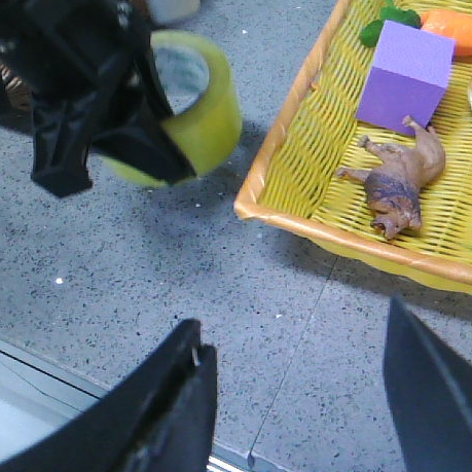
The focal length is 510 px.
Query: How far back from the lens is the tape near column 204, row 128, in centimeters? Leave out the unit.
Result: 33.2
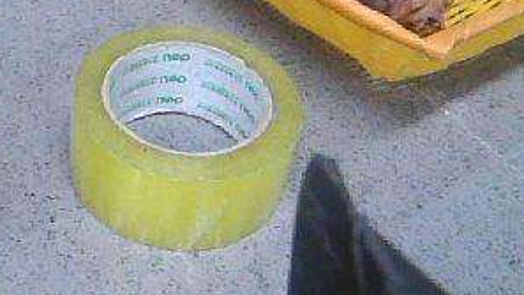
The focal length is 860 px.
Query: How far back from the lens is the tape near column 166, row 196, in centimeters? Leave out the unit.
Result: 37.7
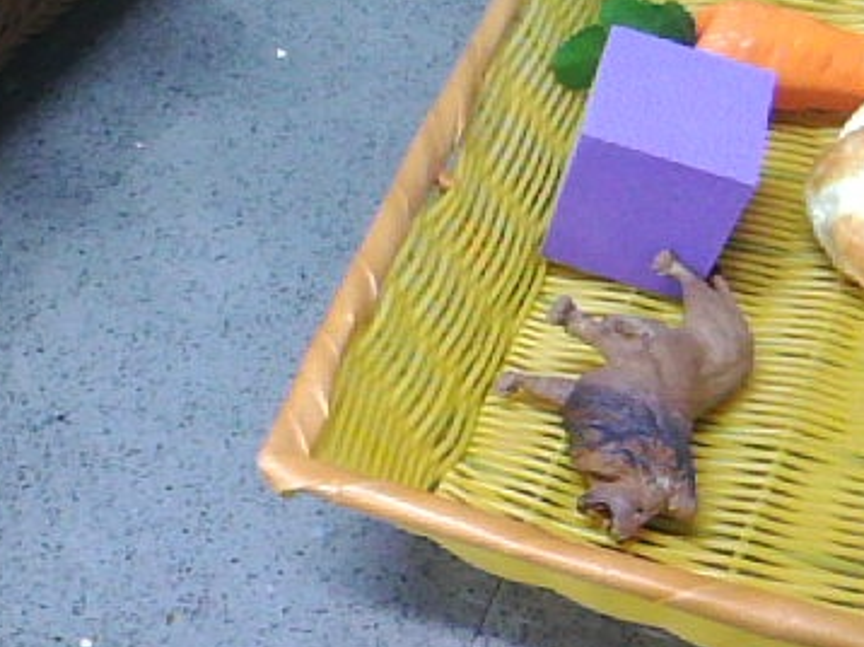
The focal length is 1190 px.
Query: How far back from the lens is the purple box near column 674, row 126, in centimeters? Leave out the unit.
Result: 39.4
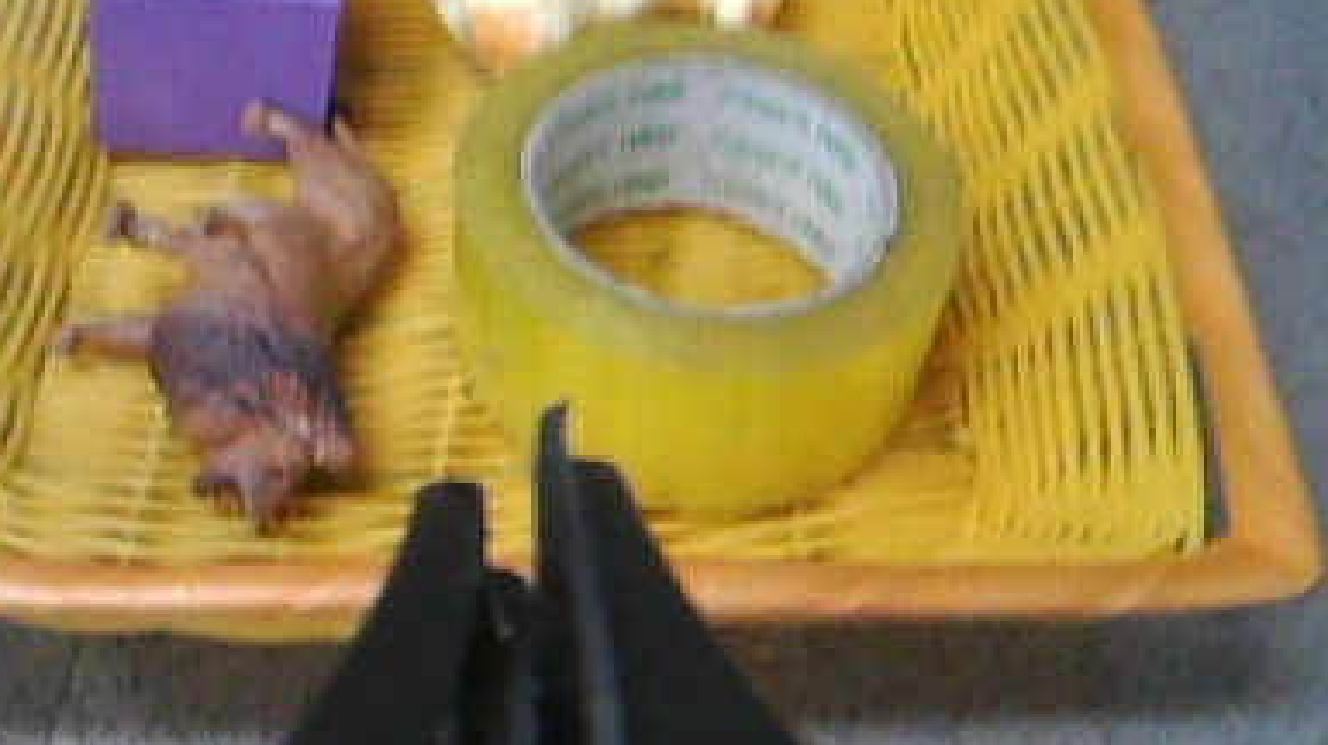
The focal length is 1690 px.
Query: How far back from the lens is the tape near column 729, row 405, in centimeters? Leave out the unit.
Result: 33.5
